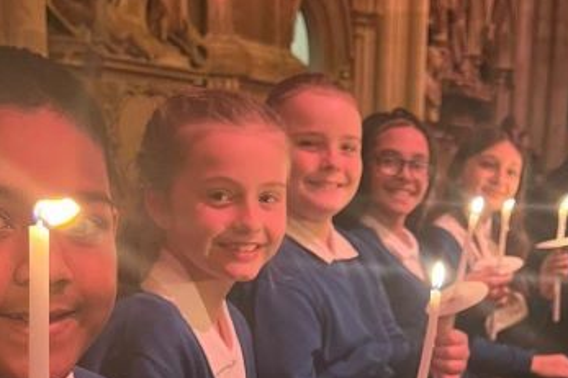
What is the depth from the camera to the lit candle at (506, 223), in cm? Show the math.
Opposite edges: (510, 197), (499, 255)
Actual size across the line of sight ≈ 16.0 cm
Apparent size = sqrt((510 - 499)^2 + (255 - 197)^2) = 59 px
Focal length ≈ 770 px
Distance from the camera = focal length * actual size / apparent size = 770 * 16.0 / 59 = 208.8 cm
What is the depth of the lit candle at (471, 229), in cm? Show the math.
Opposite edges: (478, 195), (462, 279)
Actual size across the line of sight ≈ 19.6 cm
Apparent size = sqrt((478 - 462)^2 + (279 - 195)^2) = 86 px
Distance from the camera = focal length * actual size / apparent size = 770 * 19.6 / 86 = 175.5 cm
